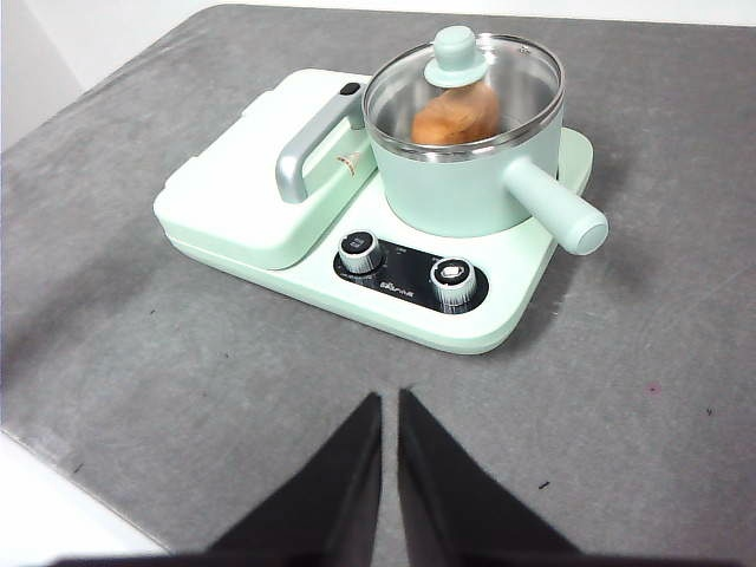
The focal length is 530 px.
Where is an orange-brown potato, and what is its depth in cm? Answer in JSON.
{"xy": [463, 115], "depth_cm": 41.0}
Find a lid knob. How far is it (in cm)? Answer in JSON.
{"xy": [457, 65], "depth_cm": 39.4}
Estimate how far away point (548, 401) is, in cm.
39.5
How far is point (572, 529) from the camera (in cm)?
33.7
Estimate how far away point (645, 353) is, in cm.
40.4
